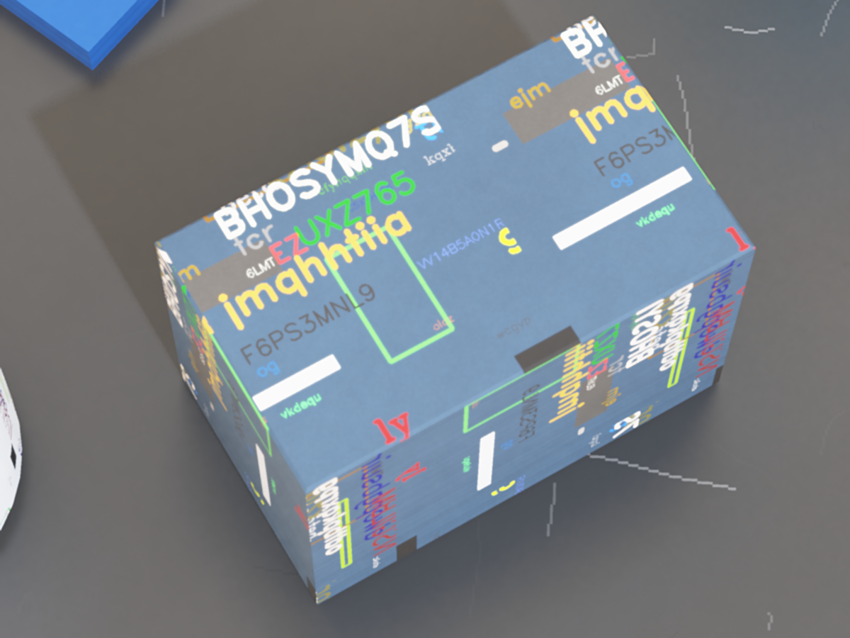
Operator: How much distance separates the camera from the box at (455,305), in inches? Format: JSON
Robot: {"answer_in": 23.0}
Operator: Estimate the real-world distance between point (503,305) and the box at (455,305). Answer in inches. Format: JSON
Robot: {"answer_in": 0.4}
Operator: Give the depth of point (338,141) relative to the camera. Answer in inches. Format: JSON
Robot: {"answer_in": 27.1}
Operator: which one closer to camera, point (503,305) or point (62,97)? Format: JSON
Robot: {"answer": "point (503,305)"}
Operator: Quick one: depth of point (418,332), in inches? Format: JSON
Robot: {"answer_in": 22.9}
Operator: How far away from the viewer does point (658,566) sit, in inches? Format: JSON
Robot: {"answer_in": 25.4}
Operator: How far apart are point (658,566) and point (722,540) in real space, point to point, in inches? Format: JSON
Robot: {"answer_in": 0.7}
Operator: What's the 3D distance point (62,97) to point (418,332), in inches? Format: JSON
Robot: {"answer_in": 6.1}
